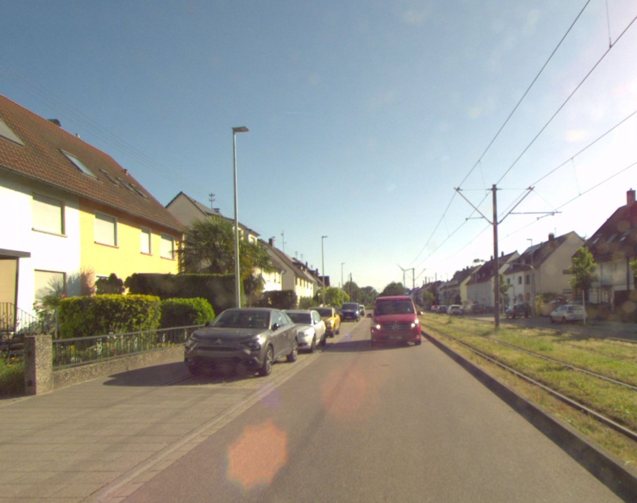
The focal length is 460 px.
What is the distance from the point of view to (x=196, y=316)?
16.9 meters

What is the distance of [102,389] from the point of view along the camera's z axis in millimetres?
9683

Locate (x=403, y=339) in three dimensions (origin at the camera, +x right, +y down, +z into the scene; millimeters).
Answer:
(3369, 3407, 17260)

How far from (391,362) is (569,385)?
5386mm

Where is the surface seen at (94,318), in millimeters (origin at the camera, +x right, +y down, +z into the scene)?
(-6242, 2018, 14211)

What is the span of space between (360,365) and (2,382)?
305 inches

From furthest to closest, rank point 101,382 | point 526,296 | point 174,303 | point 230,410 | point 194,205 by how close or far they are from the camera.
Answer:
point 526,296 → point 194,205 → point 174,303 → point 101,382 → point 230,410

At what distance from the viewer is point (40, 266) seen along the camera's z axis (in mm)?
17966

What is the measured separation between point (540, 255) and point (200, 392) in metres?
68.1

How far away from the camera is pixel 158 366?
12914mm

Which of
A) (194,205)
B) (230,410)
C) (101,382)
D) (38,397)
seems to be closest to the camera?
(230,410)

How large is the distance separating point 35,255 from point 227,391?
11.7 meters

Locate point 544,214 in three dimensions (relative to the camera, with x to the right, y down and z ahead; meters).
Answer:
(10.85, -1.77, 20.94)

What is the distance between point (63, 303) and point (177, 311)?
10.8ft

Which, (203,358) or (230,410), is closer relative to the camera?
(230,410)

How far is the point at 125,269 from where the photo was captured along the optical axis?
23.1 metres

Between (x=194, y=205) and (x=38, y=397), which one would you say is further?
(x=194, y=205)

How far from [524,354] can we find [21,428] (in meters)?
12.8

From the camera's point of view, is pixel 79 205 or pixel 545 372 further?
pixel 79 205

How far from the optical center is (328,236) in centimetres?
4835

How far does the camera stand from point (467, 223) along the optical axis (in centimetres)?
2140

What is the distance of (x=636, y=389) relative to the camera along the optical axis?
7469 mm

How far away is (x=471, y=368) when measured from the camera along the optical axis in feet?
34.0
